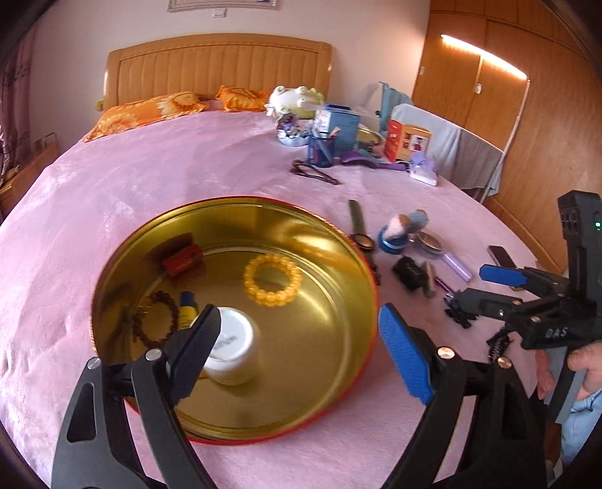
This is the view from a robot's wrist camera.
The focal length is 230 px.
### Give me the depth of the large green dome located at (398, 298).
No large green dome in view

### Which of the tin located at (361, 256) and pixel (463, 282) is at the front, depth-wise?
The tin located at (361, 256)

